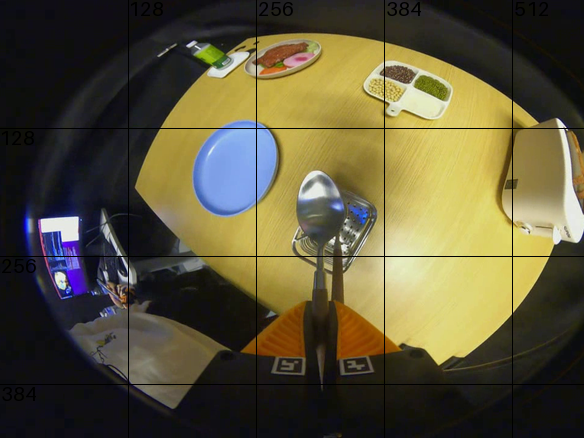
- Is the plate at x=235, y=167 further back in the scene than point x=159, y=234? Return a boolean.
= false
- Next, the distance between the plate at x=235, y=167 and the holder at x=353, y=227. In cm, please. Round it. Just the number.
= 27
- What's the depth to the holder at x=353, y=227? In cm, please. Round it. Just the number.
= 21
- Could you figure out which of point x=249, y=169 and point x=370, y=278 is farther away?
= point x=249, y=169
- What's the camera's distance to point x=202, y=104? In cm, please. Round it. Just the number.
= 43
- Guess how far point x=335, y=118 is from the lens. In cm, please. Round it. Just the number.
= 31
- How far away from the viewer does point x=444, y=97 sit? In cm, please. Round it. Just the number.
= 21
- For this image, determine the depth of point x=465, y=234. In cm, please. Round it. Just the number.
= 23
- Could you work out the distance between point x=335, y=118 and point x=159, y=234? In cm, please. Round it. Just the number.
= 149
